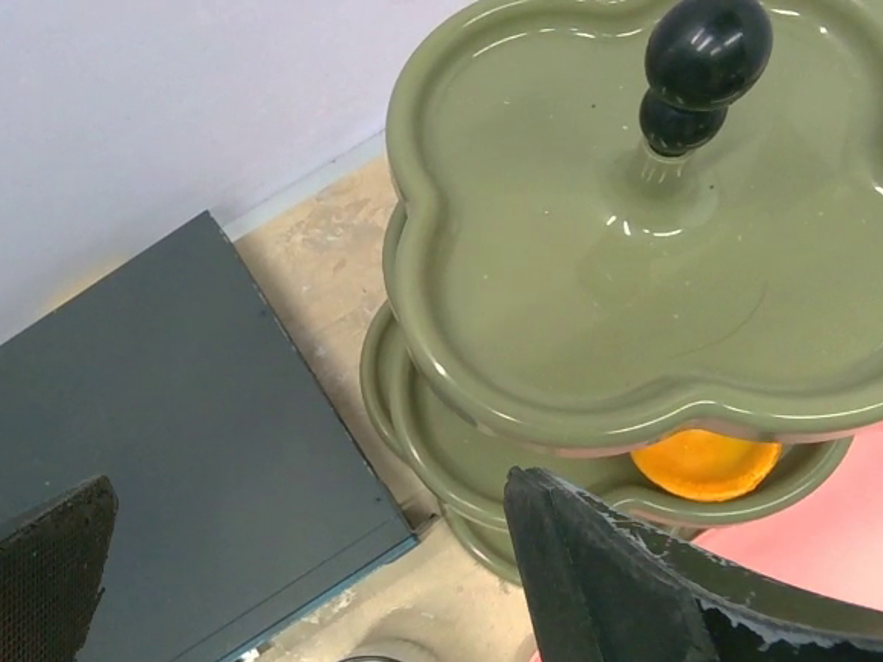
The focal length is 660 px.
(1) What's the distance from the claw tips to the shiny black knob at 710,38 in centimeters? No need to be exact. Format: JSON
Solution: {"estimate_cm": 14}
